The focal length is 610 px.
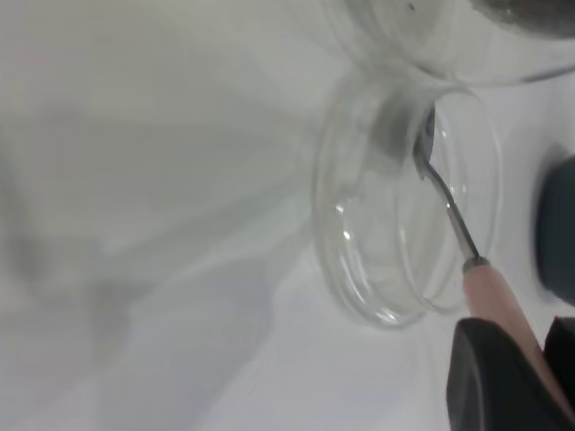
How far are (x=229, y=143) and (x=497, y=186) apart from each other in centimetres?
18.4

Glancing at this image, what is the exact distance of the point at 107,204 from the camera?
0.14m

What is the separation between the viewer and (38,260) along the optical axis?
125 mm

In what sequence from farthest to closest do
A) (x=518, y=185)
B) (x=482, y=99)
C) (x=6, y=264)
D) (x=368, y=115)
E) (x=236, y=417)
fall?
(x=518, y=185), (x=482, y=99), (x=368, y=115), (x=236, y=417), (x=6, y=264)

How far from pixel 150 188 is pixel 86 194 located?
0.02 metres

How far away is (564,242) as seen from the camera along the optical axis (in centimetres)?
32.8

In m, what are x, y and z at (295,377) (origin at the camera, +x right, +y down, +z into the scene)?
(0.003, 0.052, 0.193)

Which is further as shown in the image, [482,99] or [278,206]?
[482,99]

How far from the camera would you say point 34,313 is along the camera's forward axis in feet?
0.41

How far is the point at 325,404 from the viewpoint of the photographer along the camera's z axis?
0.21m

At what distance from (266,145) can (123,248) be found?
0.06 metres

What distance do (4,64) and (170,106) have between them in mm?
40

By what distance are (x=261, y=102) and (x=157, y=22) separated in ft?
0.13

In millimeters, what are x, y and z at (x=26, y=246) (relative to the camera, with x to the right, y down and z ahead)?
(-53, 6, 123)

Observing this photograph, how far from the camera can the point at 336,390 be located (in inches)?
8.27

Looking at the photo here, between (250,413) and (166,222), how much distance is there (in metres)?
0.07

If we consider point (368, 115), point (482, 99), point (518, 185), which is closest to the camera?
point (368, 115)

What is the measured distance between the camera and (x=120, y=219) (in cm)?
14.0

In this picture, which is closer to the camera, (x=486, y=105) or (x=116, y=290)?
(x=116, y=290)

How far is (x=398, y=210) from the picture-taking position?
0.23 meters

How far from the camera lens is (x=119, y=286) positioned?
141 millimetres

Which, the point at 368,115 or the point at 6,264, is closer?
the point at 6,264

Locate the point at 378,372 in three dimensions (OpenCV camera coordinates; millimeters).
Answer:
(34, 60, 230)
